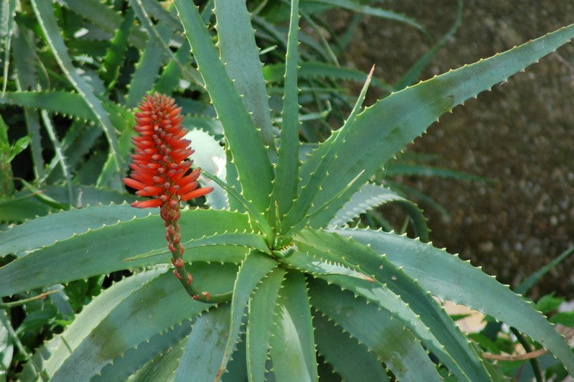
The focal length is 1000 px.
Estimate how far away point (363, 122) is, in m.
1.215
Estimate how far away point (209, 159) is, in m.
1.310
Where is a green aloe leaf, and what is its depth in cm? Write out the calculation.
Pixel: (321, 169)
Edges: (287, 231), (373, 66)
Apparent size = sqrt((373 - 287)**2 + (231 - 66)**2) = 186 px
True size ~ 21.0 cm
Distance = focal length * true size / apparent size = 1000 * 21.0 / 186 = 112.9 cm
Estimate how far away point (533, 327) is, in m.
1.141
